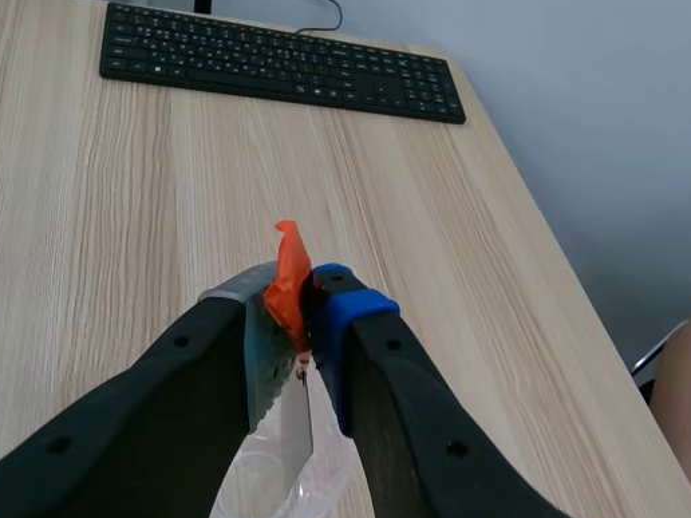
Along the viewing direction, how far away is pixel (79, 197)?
The depth is 0.436 m.
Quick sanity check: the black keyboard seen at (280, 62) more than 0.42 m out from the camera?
Yes.
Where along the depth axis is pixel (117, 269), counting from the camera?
It's about 0.405 m away.
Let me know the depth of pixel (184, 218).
0.451 m or so.
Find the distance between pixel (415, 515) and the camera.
0.063 m.
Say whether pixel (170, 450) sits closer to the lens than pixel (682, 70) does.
Yes.
